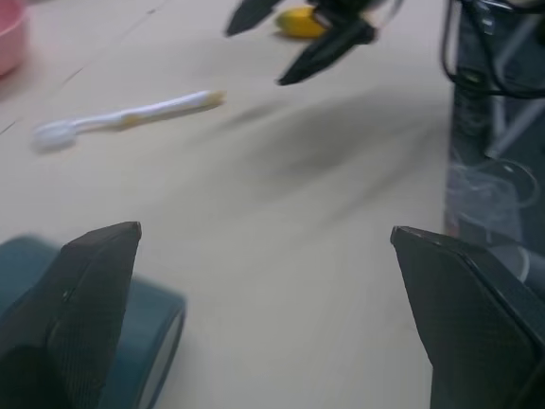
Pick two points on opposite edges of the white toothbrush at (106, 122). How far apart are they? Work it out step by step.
Physical size ≈ 19.1 cm
Edges: (33, 141), (224, 93)
Apparent size = √((224 − 33)² + (141 − 93)²) = 197 px
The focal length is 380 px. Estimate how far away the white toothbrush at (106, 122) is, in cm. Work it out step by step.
Distance from the camera = focal length × physical size / apparent size = 380 × 19.1 / 197 = 36.8 cm
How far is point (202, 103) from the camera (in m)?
0.38
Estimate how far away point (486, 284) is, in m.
0.06
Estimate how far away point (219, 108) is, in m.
0.38
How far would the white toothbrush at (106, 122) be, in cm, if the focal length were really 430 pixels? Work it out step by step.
Distance from the camera = focal length × physical size / apparent size = 430 × 19.1 / 197 = 41.7 cm
